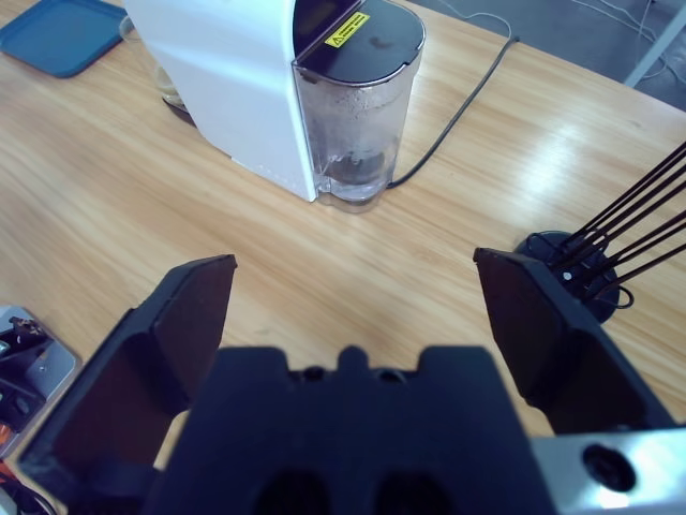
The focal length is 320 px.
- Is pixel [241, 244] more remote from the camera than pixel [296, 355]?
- Yes
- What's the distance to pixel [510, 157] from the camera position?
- Approximately 0.405 meters
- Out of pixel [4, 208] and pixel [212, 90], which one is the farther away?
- Pixel [4, 208]
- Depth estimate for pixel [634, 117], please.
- Approximately 0.430 meters
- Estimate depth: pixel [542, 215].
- Approximately 0.372 meters
